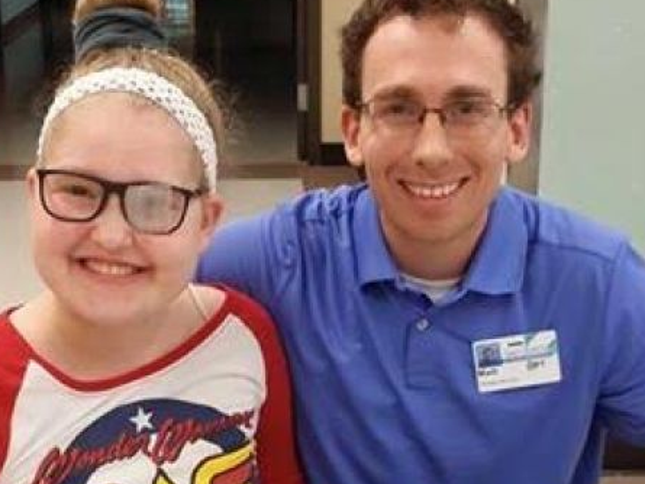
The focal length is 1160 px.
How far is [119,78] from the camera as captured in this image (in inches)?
45.7

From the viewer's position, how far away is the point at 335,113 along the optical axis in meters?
5.81

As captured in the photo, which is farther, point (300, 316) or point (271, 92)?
point (271, 92)

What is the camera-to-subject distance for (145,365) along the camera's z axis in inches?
47.4

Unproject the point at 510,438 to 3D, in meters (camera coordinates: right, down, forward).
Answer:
(0.22, 0.22, 1.33)

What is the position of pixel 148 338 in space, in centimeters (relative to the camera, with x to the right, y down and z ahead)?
(-18, 10, 122)

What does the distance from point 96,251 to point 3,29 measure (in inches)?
383

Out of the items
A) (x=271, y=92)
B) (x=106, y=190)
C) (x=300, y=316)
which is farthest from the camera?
(x=271, y=92)

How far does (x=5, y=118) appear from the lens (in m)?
7.13

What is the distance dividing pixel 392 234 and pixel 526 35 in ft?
0.91

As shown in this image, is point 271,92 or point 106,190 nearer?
point 106,190

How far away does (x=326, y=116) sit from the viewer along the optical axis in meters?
5.85

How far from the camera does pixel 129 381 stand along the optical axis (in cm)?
119

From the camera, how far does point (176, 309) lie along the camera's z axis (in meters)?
1.26

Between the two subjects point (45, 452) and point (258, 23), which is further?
point (258, 23)

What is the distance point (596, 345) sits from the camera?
1329mm

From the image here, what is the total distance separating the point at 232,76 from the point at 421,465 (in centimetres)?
762

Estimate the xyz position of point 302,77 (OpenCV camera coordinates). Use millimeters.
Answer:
(-104, -847, 5971)

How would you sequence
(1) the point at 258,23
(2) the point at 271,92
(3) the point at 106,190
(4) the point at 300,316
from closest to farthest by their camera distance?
(3) the point at 106,190 < (4) the point at 300,316 < (2) the point at 271,92 < (1) the point at 258,23

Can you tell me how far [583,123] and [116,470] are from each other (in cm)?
181

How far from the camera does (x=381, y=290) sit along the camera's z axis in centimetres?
134

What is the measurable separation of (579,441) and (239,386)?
0.42 m

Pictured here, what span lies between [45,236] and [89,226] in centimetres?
4
